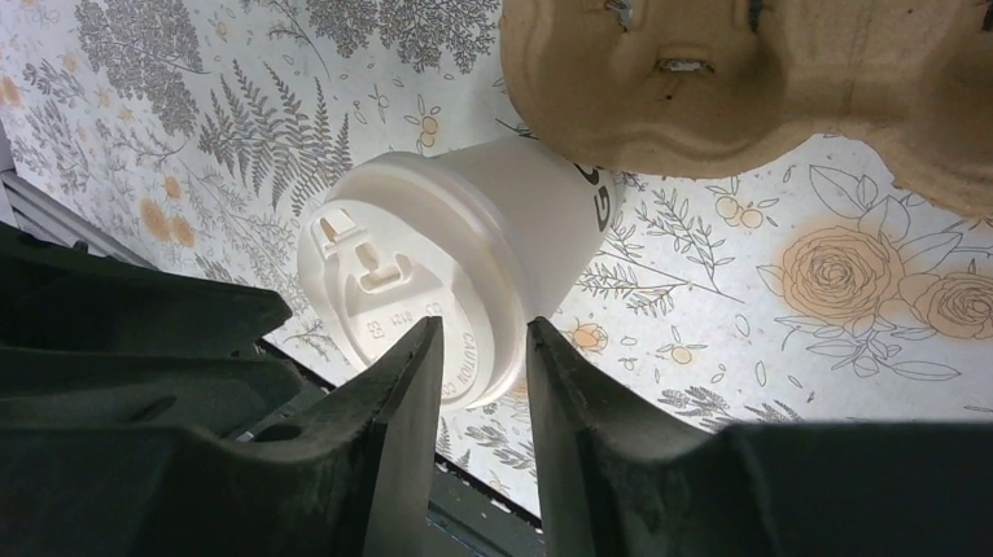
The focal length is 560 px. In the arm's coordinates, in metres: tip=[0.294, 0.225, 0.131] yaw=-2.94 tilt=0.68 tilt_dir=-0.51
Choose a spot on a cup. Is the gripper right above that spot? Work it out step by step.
Cup: at (455, 236)
Going straight down, the gripper lands at: (501, 305)
Gap right in the image ≈ -0.013 m
Gap up in the image ≈ 0.019 m
Image right, in the arm's axes = (cos(yaw), sin(yaw)) = (cos(-2.94), sin(-2.94)) = (-0.980, -0.200)
Image up, in the arm's axes = (-sin(yaw), cos(yaw)) = (0.200, -0.980)
Move = gap right * image right + gap up * image up = -0.013 * (-0.980, -0.200) + 0.019 * (0.200, -0.980) = (0.017, -0.016) m
Goal = tip + move = (0.294, 0.225) + (0.017, -0.016) = (0.311, 0.209) m
Distance to move = sqrt(0.017^2 + (-0.016)^2) = 0.023 m
Lined up (within 0.02 m)? 0.023 >= 0.02, so no
